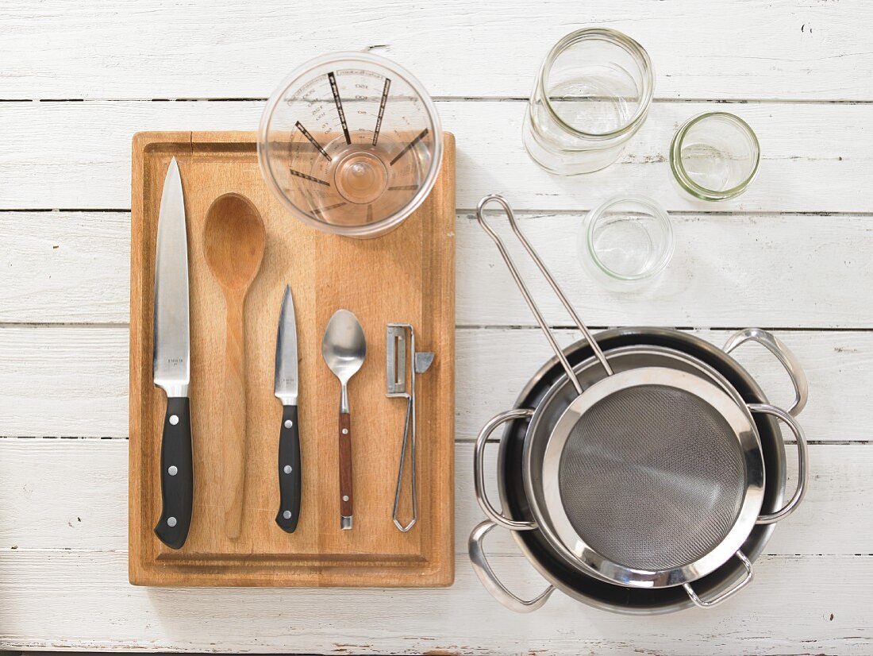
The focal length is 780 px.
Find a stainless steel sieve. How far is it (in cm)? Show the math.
Location: (647, 464)
Opposite edges: (479, 202), (748, 576)
Size in pixels = √((748 - 479)² + (576 - 202)²) = 461 px
Real size ≈ 37.3 cm
Depth = focal length · real size / size in pixels = 780 · 37.3 / 461 = 63.1 cm
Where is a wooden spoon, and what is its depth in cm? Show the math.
Location: (235, 282)
Opposite edges: (232, 539), (235, 195)
Size in pixels = √((235 - 232)² + (539 - 195)²) = 344 px
Real size ≈ 29.8 cm
Depth = focal length · real size / size in pixels = 780 · 29.8 / 344 = 67.6 cm
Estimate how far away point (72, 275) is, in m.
0.723
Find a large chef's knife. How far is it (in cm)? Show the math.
Location: (173, 361)
Opposite edges: (171, 163), (175, 548)
Size in pixels = √((175 - 171)² + (548 - 163)²) = 385 px
Real size ≈ 33.4 cm
Depth = focal length · real size / size in pixels = 780 · 33.4 / 385 = 67.7 cm
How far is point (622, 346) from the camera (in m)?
0.652
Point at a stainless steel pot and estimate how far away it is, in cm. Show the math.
Location: (546, 539)
Opposite edges: (488, 586), (792, 356)
Size in pixels = √((792 - 488)² + (586 - 356)²) = 381 px
Real size ≈ 32.0 cm
Depth = focal length · real size / size in pixels = 780 · 32.0 / 381 = 65.5 cm
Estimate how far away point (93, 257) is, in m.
0.723
